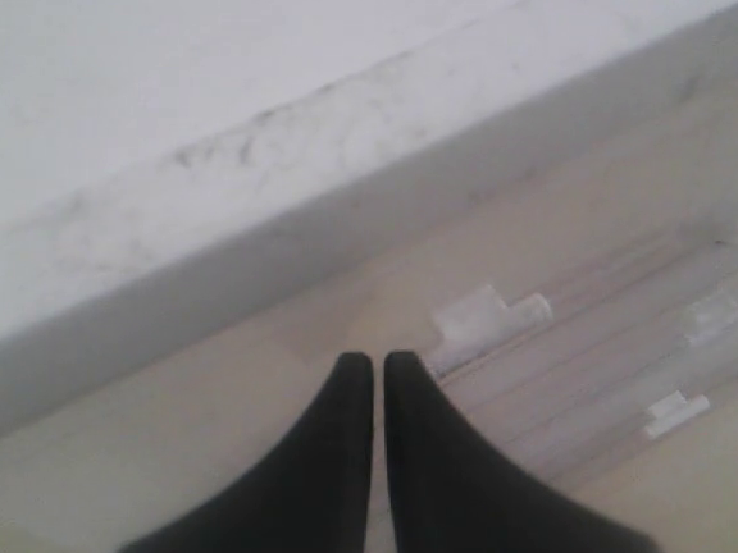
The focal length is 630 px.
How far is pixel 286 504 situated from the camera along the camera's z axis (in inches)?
2.69

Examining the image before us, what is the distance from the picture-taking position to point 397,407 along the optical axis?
0.10 metres

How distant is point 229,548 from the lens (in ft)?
0.18

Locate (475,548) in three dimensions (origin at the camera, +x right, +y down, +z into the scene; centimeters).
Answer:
(0.9, 2.4, 5.6)

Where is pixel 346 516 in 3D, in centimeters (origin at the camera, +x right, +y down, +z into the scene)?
(-0.2, 2.3, 6.3)

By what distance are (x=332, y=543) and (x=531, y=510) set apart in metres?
0.02

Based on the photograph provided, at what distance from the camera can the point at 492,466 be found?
0.261 feet

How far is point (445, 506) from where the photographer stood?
66 millimetres

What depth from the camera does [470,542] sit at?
0.188ft

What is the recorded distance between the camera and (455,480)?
0.08 meters

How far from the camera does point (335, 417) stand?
0.09 metres

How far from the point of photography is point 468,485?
0.243 feet

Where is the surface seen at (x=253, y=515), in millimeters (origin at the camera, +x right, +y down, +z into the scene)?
(-12, 24, 65)
